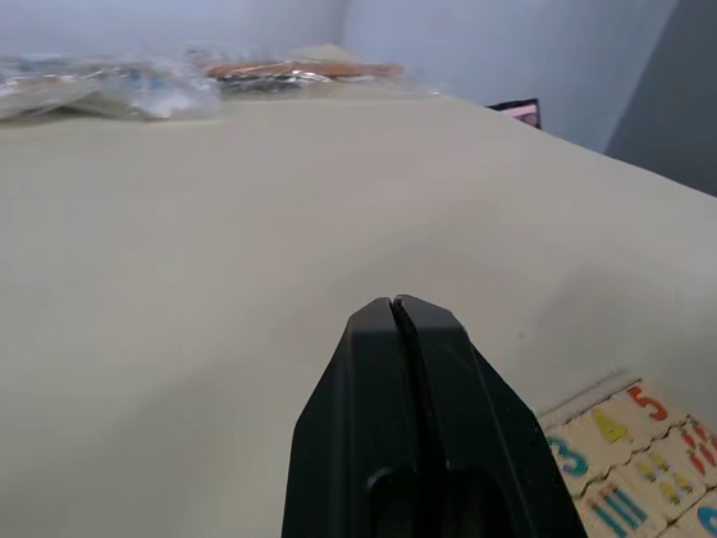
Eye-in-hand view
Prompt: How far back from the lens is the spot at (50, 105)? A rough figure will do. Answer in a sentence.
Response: That's 39cm.

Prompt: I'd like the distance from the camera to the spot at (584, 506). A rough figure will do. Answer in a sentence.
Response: That's 21cm.

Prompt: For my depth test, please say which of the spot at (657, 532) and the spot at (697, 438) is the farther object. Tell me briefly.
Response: Looks like the spot at (697, 438).

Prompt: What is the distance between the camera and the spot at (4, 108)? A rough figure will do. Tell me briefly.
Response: About 36cm.

